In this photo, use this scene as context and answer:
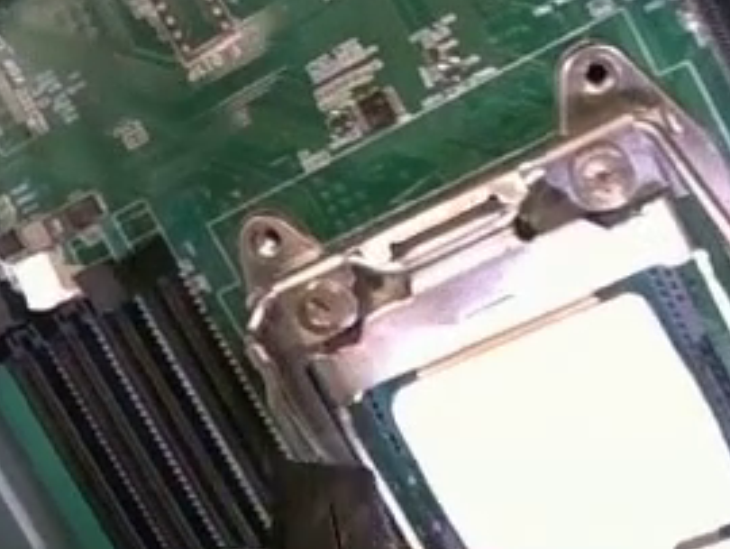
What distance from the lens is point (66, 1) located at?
0.168 meters

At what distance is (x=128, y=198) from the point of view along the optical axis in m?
0.177

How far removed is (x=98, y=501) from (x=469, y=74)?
0.100 m

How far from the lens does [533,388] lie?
6.47 inches

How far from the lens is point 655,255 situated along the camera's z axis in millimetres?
155

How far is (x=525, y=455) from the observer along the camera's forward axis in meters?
0.168

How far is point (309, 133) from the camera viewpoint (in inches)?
6.58

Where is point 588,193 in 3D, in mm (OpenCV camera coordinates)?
(31, -12, 155)

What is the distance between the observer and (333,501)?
14.1 cm

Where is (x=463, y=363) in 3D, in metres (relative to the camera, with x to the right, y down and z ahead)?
(0.015, 0.013, 0.166)

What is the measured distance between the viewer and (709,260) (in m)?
0.158

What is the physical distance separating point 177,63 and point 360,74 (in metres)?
0.030

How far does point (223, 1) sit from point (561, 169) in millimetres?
57

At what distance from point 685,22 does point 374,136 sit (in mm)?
47

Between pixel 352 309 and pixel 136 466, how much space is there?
5.1cm

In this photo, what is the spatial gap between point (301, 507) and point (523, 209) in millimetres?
55

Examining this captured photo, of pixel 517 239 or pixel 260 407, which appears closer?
pixel 517 239

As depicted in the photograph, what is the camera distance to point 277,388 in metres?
0.177

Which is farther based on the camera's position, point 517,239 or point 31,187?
point 31,187

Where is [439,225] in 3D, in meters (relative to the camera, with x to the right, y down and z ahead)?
(0.011, -0.007, 0.162)
